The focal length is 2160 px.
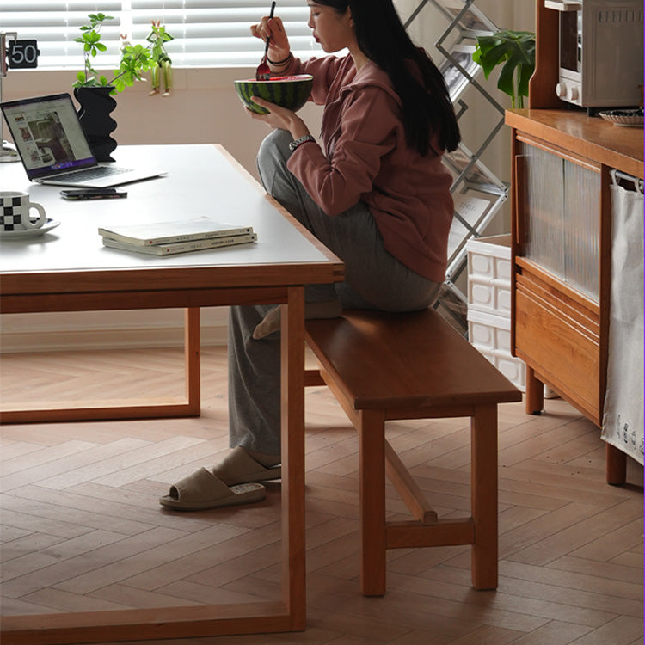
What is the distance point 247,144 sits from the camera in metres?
8.10

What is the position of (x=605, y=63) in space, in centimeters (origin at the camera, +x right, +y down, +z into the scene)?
(79, -72, 603)

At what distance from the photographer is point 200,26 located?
8.15 m

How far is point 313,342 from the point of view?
4891 millimetres

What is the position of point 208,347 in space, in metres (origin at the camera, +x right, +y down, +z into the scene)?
(-0.43, 0.09, 8.12)

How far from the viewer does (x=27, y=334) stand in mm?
7978

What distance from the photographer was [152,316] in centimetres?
814

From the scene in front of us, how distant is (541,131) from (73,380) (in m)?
2.12

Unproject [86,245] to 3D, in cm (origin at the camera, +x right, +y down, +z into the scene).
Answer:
(-44, -14, 399)

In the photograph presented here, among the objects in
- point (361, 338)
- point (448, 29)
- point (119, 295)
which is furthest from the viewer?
point (448, 29)

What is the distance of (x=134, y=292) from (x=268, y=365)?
5.45 feet

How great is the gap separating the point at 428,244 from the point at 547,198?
3.35 ft

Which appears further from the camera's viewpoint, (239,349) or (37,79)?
(37,79)

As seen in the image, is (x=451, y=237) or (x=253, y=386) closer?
(x=253, y=386)

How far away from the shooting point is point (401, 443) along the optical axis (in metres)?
6.08

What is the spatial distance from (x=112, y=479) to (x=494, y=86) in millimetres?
3127

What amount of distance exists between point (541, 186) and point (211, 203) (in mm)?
1580

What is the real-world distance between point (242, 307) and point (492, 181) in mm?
2610

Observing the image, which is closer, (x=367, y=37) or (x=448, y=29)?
(x=367, y=37)

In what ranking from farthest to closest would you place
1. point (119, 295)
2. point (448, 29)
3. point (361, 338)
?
1. point (448, 29)
2. point (361, 338)
3. point (119, 295)

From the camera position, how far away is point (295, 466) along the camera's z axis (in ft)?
13.1

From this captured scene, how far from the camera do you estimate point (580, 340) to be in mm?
5514

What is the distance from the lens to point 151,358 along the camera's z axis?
787 cm
